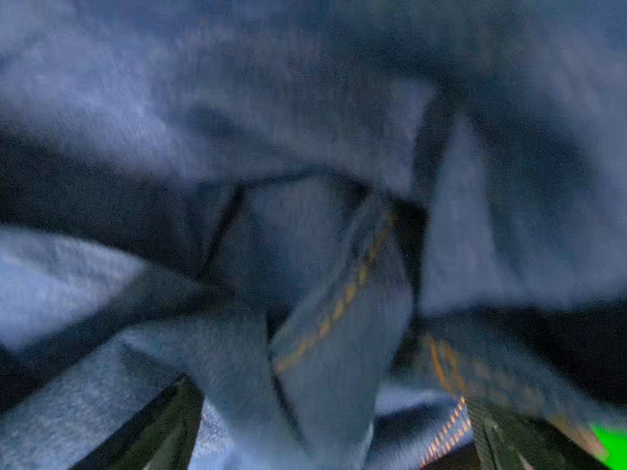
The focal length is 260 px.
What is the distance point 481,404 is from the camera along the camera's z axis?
0.08 metres

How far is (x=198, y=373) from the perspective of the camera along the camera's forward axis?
88 millimetres

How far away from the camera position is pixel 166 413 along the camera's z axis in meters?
0.08

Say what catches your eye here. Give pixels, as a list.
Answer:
- trousers (314, 228)

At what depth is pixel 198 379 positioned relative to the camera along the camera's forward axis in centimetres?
8.8

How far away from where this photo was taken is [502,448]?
0.07 meters

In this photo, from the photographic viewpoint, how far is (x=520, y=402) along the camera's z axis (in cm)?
6.4

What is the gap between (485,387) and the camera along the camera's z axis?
6.9 centimetres
